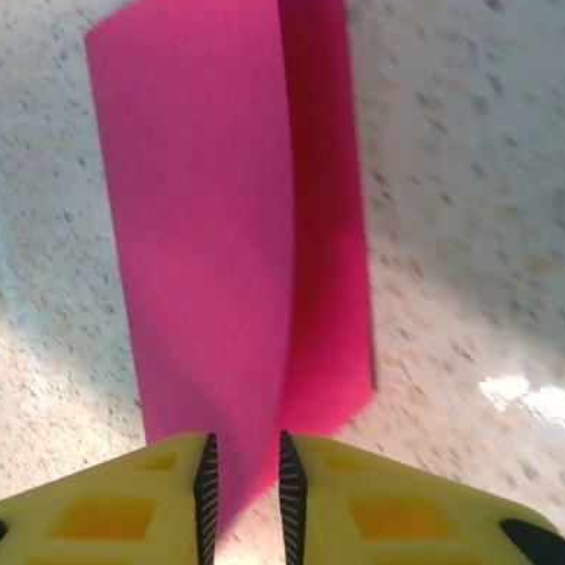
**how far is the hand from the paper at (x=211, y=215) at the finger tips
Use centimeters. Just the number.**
7.5

